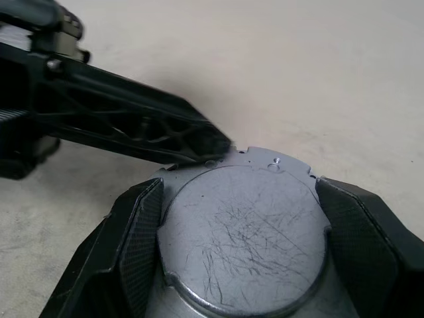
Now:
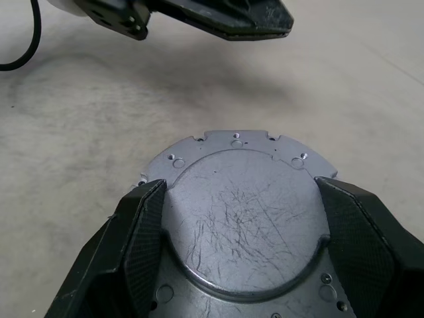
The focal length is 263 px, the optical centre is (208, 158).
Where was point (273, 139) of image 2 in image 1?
moved
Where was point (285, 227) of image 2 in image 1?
moved
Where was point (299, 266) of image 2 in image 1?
moved
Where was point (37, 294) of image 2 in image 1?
out of view
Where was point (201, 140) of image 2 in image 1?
moved
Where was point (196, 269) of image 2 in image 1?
moved
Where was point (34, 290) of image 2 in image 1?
out of view
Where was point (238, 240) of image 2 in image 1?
moved
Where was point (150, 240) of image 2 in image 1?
on the gripper
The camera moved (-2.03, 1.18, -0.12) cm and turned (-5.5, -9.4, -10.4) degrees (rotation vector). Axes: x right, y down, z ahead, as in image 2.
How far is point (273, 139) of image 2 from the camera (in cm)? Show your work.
Same point in image 1: it moved, so can't triangulate
Depth by eye: about 11.9 cm
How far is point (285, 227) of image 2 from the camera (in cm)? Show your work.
Same point in image 1: it moved, so can't triangulate
Depth by eye: about 9.1 cm
